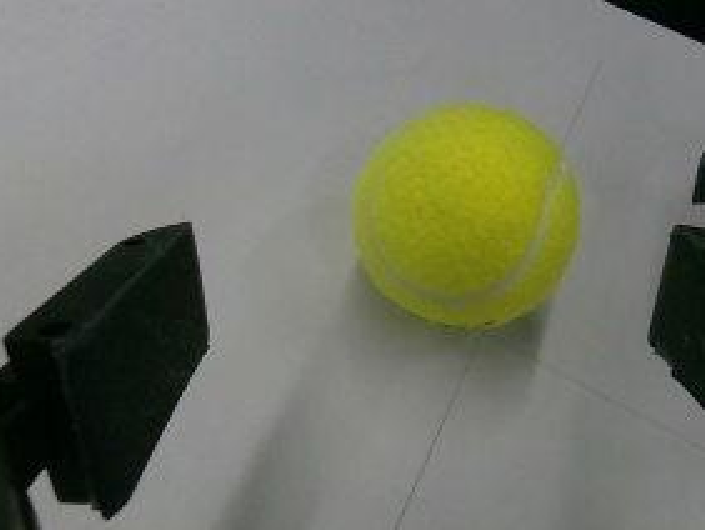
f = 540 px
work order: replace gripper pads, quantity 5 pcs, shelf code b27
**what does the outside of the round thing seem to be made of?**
fuzzy felt

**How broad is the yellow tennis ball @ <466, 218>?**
6.2 cm

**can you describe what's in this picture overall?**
a bright yellow tennis ball with a pale curved seam sits on a plain light grey surface with a few thin lines on it. black gripper fingers show at the left and right edges, and soft shadows fall across the surface.

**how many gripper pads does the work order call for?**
5 pcs

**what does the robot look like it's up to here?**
it seems to be lining up its gripper to pick up a ball.

